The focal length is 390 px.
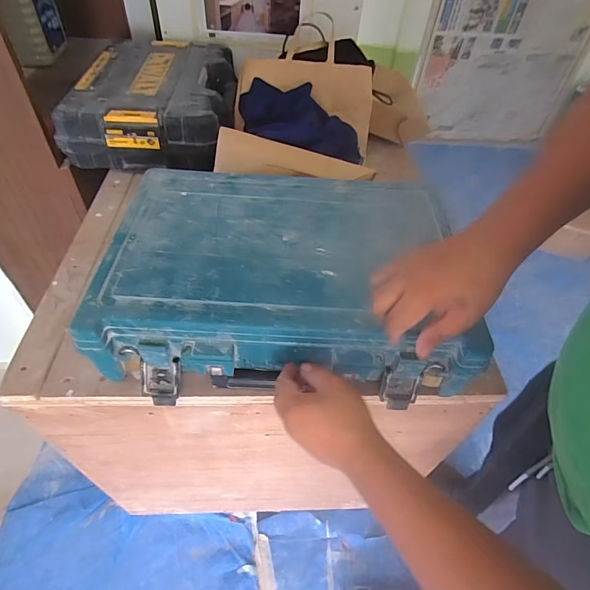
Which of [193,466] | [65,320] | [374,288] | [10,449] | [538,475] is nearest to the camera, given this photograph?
[374,288]

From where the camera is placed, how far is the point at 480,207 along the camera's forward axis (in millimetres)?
1981

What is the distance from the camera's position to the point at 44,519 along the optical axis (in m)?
1.030

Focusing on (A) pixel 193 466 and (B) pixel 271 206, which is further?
(A) pixel 193 466

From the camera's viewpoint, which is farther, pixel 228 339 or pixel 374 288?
pixel 228 339

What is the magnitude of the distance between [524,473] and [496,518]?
7.6 cm

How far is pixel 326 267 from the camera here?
1.634 feet

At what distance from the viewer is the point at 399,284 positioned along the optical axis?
0.379m

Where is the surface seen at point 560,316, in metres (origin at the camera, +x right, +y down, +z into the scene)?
(1.097, 0.091, 1.609)

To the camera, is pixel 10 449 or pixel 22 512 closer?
pixel 22 512

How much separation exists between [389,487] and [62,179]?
2.767 feet

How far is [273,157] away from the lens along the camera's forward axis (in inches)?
27.34

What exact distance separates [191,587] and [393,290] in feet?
3.249

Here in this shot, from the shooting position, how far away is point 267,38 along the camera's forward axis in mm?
1047

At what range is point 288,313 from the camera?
1.466ft

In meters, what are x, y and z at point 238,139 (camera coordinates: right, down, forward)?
(-0.102, -0.281, 0.704)

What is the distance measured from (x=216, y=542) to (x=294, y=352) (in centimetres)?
83.4

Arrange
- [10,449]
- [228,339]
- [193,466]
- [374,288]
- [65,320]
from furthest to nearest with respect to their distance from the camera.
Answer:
1. [10,449]
2. [193,466]
3. [65,320]
4. [228,339]
5. [374,288]

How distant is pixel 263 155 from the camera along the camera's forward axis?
695 millimetres

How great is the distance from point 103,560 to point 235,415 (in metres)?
0.779

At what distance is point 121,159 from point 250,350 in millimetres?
557

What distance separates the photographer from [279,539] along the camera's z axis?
1037mm

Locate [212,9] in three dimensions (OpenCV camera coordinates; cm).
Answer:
(-21.2, -73.6, 100.4)
